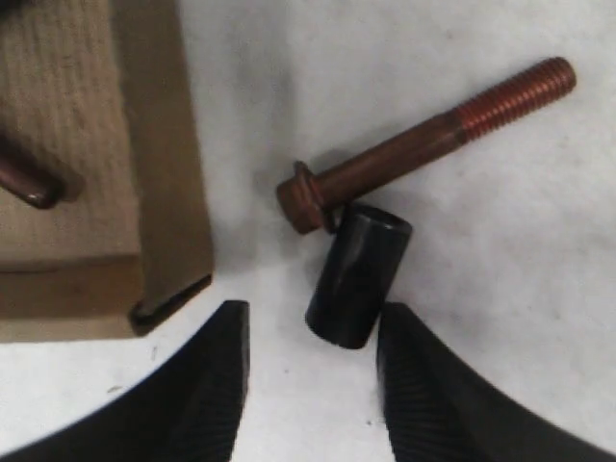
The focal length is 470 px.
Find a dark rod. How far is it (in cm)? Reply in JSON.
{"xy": [28, 182], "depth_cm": 13.7}
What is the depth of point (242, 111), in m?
0.133
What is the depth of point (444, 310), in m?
0.130
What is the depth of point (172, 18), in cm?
12.7
